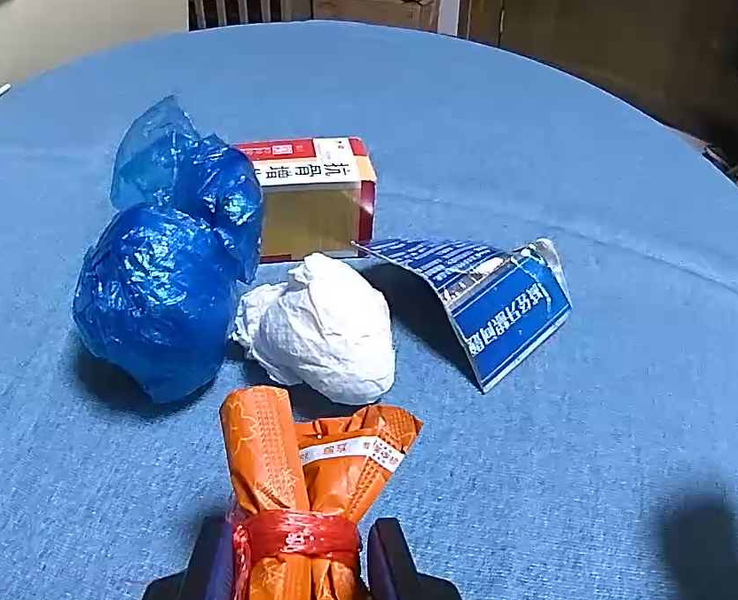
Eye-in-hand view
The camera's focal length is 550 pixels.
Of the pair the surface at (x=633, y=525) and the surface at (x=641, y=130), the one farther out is the surface at (x=641, y=130).
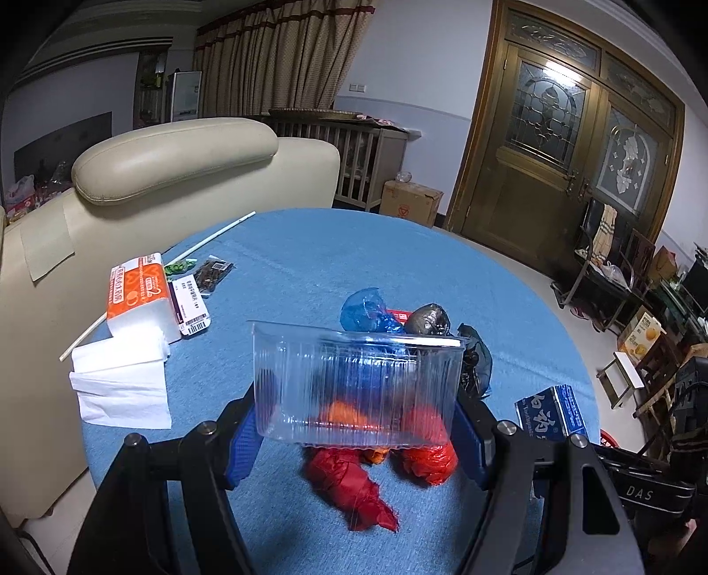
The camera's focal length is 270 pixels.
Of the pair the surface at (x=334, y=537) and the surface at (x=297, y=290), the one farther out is the surface at (x=297, y=290).
